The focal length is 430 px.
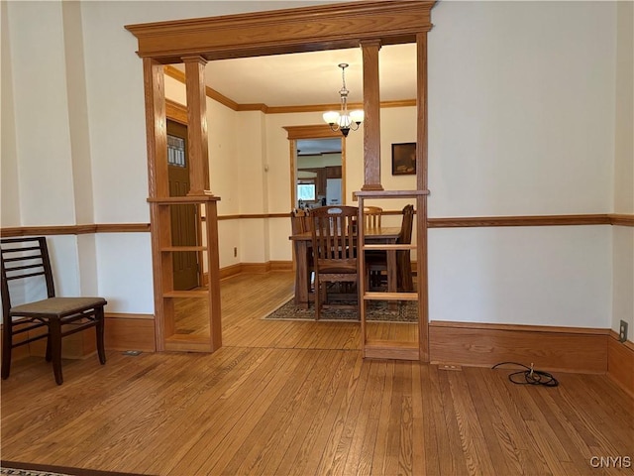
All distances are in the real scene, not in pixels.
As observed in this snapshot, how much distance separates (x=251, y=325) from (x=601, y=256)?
2521 millimetres

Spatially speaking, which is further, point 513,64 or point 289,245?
point 289,245

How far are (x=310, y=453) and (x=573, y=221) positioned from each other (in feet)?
6.13

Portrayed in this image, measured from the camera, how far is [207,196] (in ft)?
9.46

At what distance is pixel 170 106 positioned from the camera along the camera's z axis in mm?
4793

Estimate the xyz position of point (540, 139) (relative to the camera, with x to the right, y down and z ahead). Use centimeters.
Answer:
(126, -55, 244)

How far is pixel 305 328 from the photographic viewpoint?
11.4 feet

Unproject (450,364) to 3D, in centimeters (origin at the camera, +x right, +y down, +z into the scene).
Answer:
(80, 76, 259)

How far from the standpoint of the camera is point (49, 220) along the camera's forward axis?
9.48 feet

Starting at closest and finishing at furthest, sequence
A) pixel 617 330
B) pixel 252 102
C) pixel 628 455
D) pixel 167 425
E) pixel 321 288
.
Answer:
1. pixel 628 455
2. pixel 167 425
3. pixel 617 330
4. pixel 321 288
5. pixel 252 102

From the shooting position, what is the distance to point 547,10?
7.82 ft

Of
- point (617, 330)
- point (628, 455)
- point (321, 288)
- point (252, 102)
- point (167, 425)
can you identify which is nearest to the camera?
point (628, 455)

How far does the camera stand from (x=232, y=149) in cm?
646

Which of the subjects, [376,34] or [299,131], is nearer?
[376,34]

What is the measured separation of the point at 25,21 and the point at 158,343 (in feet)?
7.46

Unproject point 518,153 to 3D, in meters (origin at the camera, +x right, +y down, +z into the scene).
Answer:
(1.15, -0.48, 2.47)

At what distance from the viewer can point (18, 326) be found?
9.32 feet

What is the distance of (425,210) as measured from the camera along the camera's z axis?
260 centimetres

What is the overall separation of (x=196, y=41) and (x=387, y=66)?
2587mm

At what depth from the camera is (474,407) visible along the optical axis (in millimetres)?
2061

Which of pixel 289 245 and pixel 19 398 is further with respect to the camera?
pixel 289 245

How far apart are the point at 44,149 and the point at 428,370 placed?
9.24 ft

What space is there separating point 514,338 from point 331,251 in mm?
1633
